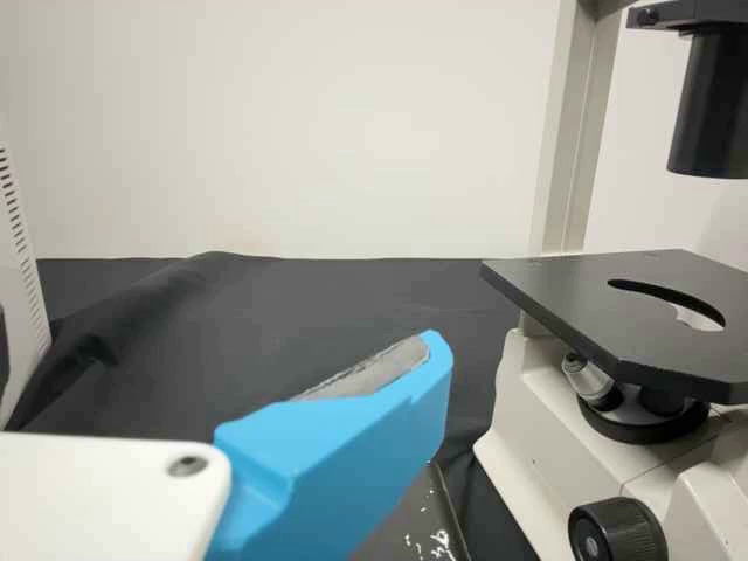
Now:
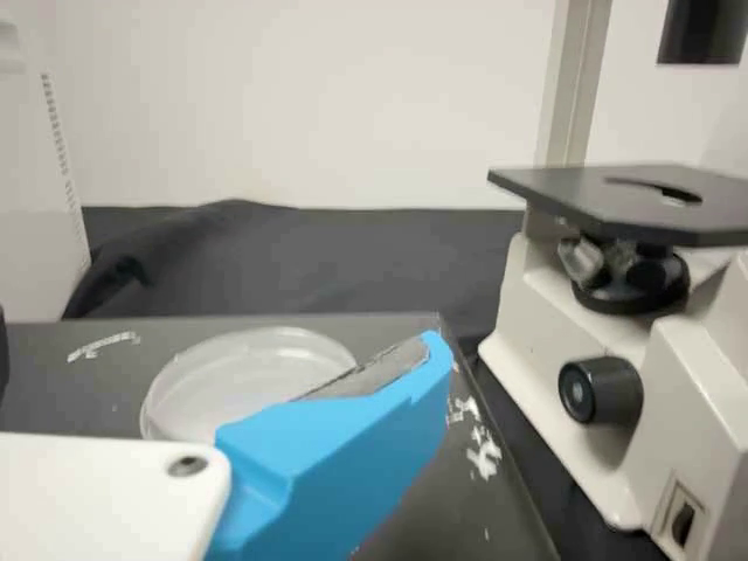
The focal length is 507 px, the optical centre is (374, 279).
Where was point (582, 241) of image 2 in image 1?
[589, 362]
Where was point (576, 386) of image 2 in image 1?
[590, 540]
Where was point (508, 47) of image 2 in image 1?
[495, 102]
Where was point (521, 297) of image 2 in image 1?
[521, 400]
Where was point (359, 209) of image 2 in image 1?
[344, 263]
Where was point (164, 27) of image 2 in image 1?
[142, 80]
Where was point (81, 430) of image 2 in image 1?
out of view
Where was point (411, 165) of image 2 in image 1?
[398, 217]
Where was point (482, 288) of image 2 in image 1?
[474, 362]
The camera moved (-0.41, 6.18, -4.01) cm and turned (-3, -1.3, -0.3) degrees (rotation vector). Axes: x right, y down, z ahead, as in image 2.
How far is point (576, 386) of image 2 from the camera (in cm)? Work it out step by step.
Same point in image 1: (590, 540)
Lens distortion: small
Corrected for the turn = (590, 540) rotated by (3, 1.3, 0.3) degrees = (597, 511)
Shift in y = 511 - 386 = 125 px
Pixels from centre = 511 - 279 = 232 px
Depth = (focal length * move down - pixels from centre * move ahead) / shift = (507 * 6.18 - 232 * (-4.01)) / 125 = (3133.26 - (-930.32)) / 125 = 4063.58 / 125 = 32.5 cm
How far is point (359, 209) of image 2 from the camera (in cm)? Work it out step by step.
Same point in image 1: (344, 263)
Lens distortion: small
Corrected for the turn = (344, 263) rotated by (3, 1.3, 0.3) degrees = (356, 236)
Shift in y = 236 - 209 = 27 px
Pixels from centre = 236 - 279 = -43 px
Depth = (focal length * move down - pixels from centre * move ahead) / shift = (507 * 6.18 - (-43) * (-4.01)) / 27 = (3133.26 - 172.43) / 27 = 2960.83 / 27 = 109.7 cm
